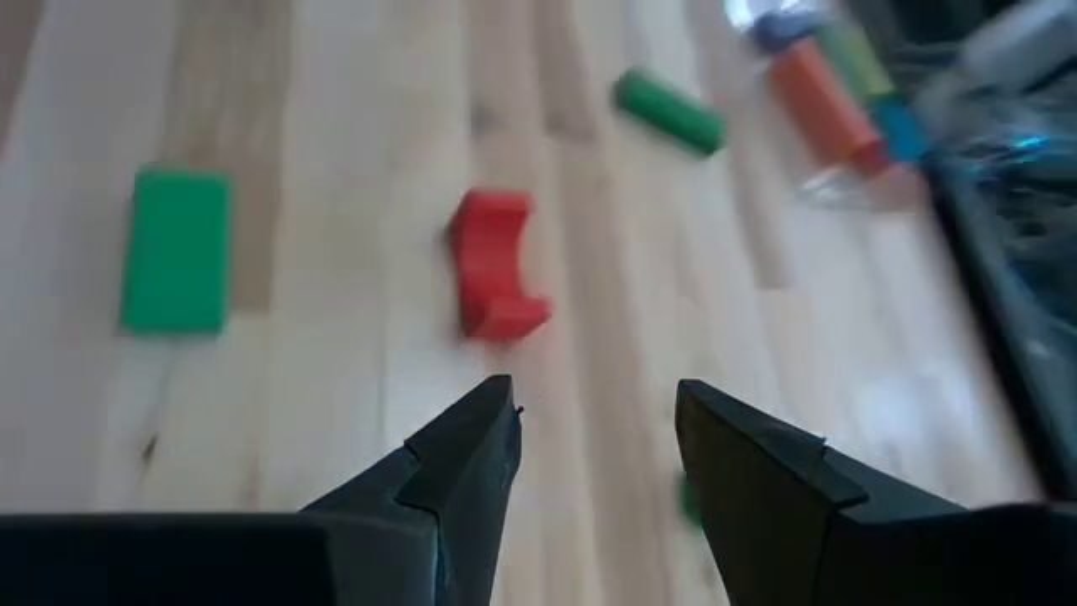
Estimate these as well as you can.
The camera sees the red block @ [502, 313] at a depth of 22.2 cm.
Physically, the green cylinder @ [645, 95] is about 7.7 cm in length.
